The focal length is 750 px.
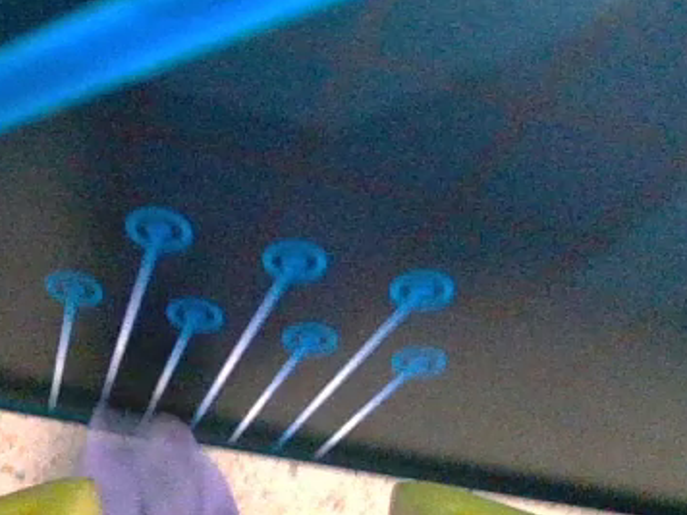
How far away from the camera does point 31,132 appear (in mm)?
157

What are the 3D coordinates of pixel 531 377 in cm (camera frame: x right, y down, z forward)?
(5.9, 3.8, 25.3)

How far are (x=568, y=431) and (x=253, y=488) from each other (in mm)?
118

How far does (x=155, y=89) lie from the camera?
0.485 ft

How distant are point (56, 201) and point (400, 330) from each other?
0.349 feet

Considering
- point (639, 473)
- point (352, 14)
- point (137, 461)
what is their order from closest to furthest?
1. point (352, 14)
2. point (137, 461)
3. point (639, 473)

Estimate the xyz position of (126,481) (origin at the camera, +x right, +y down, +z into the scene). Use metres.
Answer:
(-0.079, 0.082, 0.267)

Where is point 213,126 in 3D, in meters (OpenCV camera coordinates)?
(-0.028, -0.028, 0.157)

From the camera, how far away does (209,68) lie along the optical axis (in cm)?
14.4

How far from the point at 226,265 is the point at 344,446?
5.28 inches

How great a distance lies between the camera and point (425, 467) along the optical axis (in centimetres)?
32.3

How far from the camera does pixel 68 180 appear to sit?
0.171 m

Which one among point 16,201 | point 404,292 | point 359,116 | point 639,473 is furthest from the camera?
point 639,473

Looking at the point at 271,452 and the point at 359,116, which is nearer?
the point at 359,116

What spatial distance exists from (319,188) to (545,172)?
4.9 cm

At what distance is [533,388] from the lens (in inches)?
10.21

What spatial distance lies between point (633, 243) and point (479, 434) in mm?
125

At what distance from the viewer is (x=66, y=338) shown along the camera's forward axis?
236mm

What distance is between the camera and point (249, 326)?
0.228 meters

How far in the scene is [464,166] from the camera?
168 mm

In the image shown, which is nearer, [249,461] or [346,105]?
[346,105]

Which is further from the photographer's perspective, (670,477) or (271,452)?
(670,477)

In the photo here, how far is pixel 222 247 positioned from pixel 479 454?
0.164 metres
